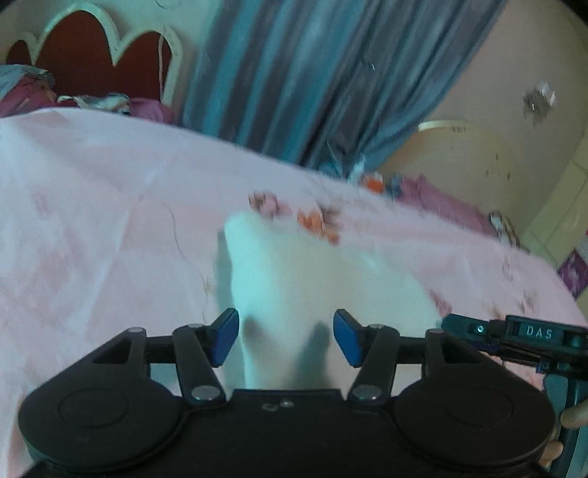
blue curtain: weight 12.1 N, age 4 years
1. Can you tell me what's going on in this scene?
A black gripper is held over a bed covered with a pale pink patterned sheet, with a white cloth bunched up in front of it. Behind it are a blue curtain and plain walls, and someone's fingers show at the right edge.
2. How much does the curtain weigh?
12.1 N
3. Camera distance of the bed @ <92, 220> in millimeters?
206 mm
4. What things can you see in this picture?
I can see a pale pink patterned sheet, a white cloth, a blue curtain, a dark reddish panel with a scalloped pale edge, a black gripper and part of a hand.
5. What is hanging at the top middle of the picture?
It is a long blue curtain hanging in folds.
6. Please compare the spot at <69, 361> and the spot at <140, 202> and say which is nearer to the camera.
the spot at <69, 361>
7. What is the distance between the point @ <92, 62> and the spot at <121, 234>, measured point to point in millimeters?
1548 mm
